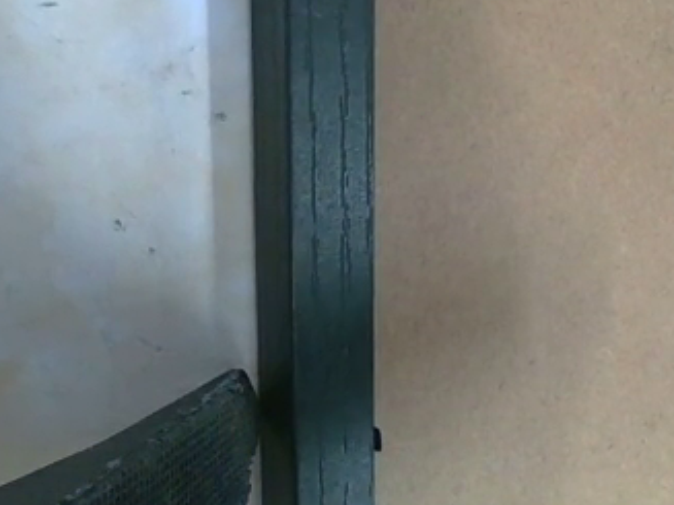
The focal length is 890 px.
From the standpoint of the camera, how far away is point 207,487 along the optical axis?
5.19 inches

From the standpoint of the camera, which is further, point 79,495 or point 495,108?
point 495,108

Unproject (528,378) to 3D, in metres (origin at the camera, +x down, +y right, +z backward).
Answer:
(0.026, 0.039, -0.178)

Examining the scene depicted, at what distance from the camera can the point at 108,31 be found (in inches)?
5.59

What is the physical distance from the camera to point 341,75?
15.1 centimetres

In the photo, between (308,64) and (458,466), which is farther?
(458,466)

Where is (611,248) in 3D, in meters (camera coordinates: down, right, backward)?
(-0.001, 0.059, -0.184)

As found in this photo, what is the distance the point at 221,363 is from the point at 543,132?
7.5 centimetres

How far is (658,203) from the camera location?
188 millimetres

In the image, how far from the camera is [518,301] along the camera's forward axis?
0.574 ft

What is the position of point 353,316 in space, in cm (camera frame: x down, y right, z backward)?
(1.1, 0.3, -15.7)

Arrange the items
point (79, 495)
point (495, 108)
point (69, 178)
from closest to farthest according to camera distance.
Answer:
point (79, 495) → point (69, 178) → point (495, 108)

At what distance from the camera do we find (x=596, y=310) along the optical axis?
18.4 centimetres

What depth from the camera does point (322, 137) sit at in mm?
150

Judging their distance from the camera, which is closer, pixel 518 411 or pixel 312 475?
pixel 312 475

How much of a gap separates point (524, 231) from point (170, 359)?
0.070 m

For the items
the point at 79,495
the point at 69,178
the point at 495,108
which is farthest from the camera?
the point at 495,108

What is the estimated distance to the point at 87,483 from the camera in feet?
0.334

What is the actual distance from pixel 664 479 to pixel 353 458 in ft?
0.284

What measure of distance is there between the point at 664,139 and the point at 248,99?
0.092 metres

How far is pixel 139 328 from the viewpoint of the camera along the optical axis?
0.150 metres

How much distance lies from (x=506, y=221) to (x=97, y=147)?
74 mm

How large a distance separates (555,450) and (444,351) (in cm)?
3.8
